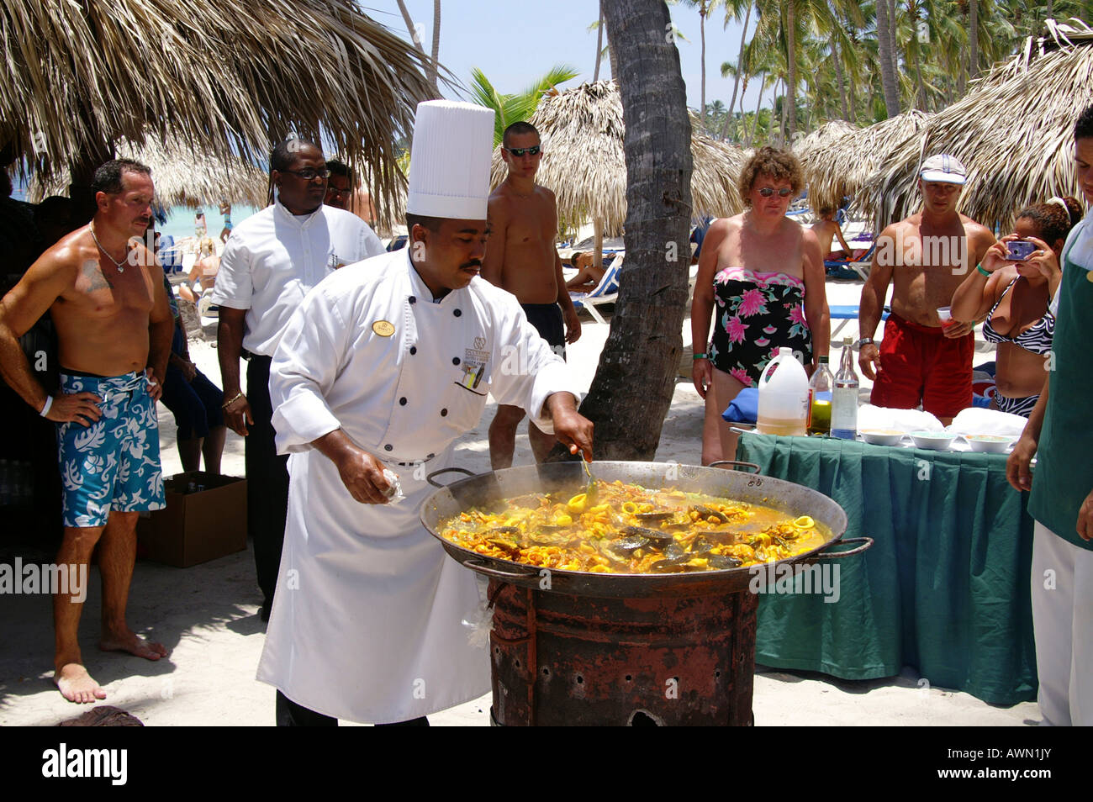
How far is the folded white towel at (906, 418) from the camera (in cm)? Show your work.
Edge pixels: (857, 422), (942, 424)
Physical span ≈ 38.5 cm
Apparent span = √((942 − 857)² + (424 − 422)²) = 85 px
Focal length ≈ 890 px
Distance from the camera = focal length × physical span ÷ apparent span = 890 × 38.5 ÷ 85 = 403.1 cm
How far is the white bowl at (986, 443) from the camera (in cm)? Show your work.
Edge pixels: (965, 440), (1012, 443)
Physical span ≈ 19.5 cm
Apparent span = √((1012 − 965)² + (443 − 440)²) = 47 px
Distance from the camera = focal length × physical span ÷ apparent span = 890 × 19.5 ÷ 47 = 369.3 cm
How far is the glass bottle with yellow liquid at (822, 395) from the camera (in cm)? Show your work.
Edge pixels: (822, 355), (819, 434)
Physical span ≈ 37.4 cm
Apparent span = √((822 − 819)² + (434 − 355)²) = 79 px
Distance from the camera = focal length × physical span ÷ apparent span = 890 × 37.4 ÷ 79 = 421.3 cm
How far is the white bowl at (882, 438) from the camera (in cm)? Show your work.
Edge pixels: (860, 434), (904, 437)
Physical span ≈ 19.5 cm
Apparent span = √((904 − 860)² + (437 − 434)²) = 44 px
Distance from the camera = focal length × physical span ÷ apparent span = 890 × 19.5 ÷ 44 = 394.4 cm
